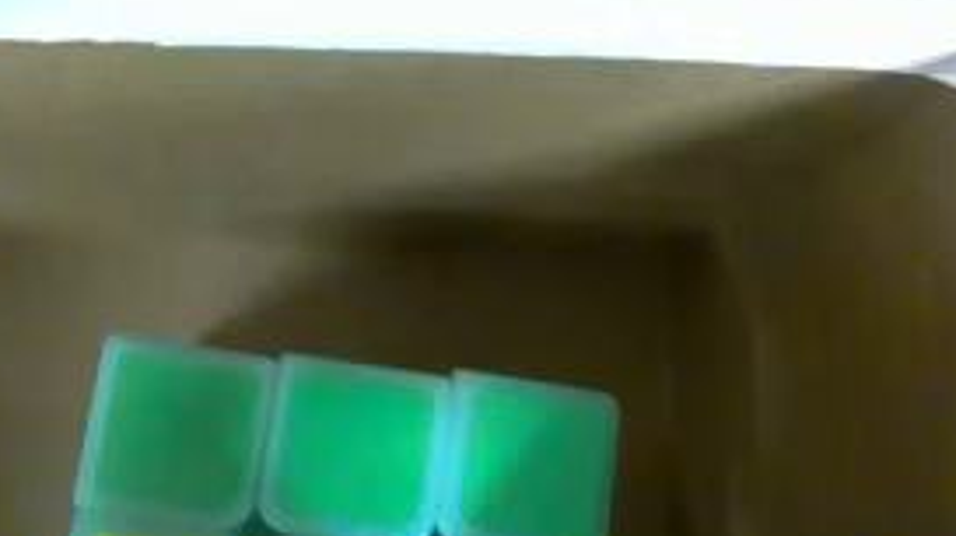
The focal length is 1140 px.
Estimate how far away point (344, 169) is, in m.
0.135
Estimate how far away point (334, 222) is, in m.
0.168
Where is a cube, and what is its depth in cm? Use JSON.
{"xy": [355, 457], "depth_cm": 12.1}
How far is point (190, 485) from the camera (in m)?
0.120
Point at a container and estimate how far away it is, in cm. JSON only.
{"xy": [744, 152], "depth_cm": 12.2}
